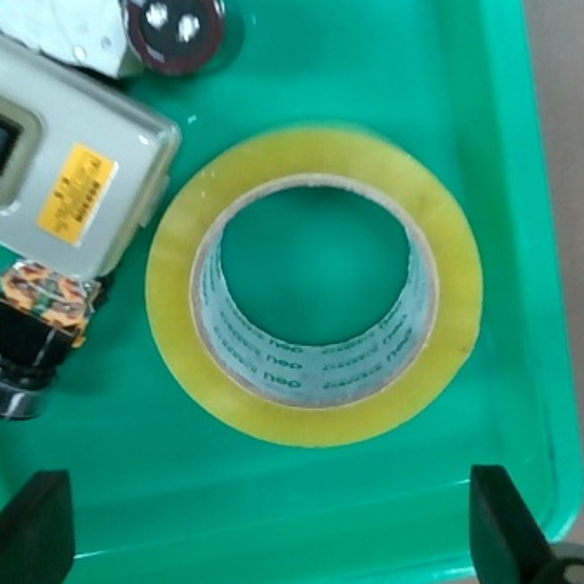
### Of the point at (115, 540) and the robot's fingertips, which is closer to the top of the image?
the robot's fingertips

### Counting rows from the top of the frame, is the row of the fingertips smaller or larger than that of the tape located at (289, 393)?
larger

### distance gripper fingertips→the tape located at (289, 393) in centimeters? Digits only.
7.9

